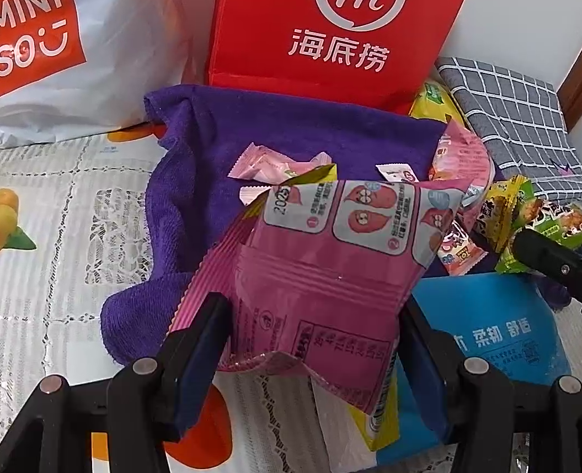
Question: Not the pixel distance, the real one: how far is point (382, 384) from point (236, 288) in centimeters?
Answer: ~5.2 cm.

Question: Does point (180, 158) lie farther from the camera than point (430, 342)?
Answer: Yes.

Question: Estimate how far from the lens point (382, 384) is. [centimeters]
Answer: ~9.2 cm.

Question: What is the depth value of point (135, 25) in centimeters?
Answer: ~19.2 cm.

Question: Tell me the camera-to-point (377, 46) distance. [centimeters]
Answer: ~27.1 cm.

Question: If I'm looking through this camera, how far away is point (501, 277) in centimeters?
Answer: ~18.0 cm.

